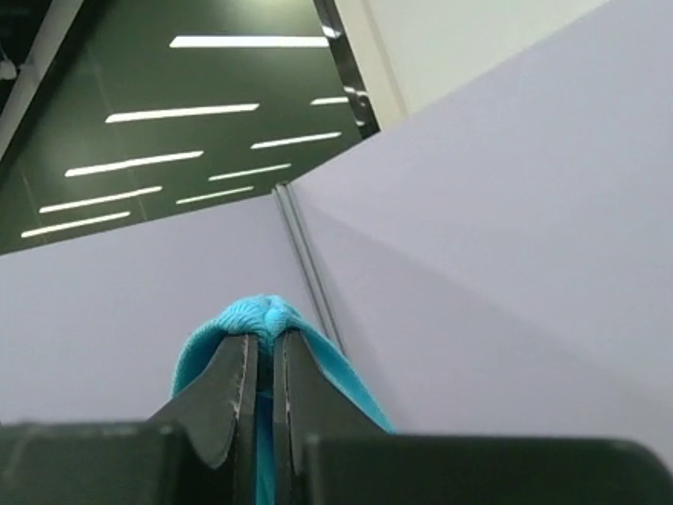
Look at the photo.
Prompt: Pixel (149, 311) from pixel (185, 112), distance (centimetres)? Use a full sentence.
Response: The Euclidean distance from pixel (149, 311) to pixel (185, 112) measures 260.1 centimetres.

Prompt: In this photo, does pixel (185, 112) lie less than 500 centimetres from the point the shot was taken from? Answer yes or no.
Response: Yes.

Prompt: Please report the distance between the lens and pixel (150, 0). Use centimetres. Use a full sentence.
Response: Along the camera's viewing axis, pixel (150, 0) is 334.7 centimetres out.

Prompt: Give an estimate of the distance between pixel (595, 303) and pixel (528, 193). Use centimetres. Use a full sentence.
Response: The segment joining pixel (595, 303) and pixel (528, 193) has a length of 17.5 centimetres.

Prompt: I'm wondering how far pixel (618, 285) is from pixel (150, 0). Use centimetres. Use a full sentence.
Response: The actual distance between pixel (150, 0) and pixel (618, 285) is close to 325.8 centimetres.

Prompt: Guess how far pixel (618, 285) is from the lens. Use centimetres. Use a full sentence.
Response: Seen from the camera, pixel (618, 285) lies at a depth of 81.6 centimetres.

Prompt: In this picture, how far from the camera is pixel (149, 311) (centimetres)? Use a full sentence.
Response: Judging by eye, pixel (149, 311) is 100.8 centimetres from the camera.

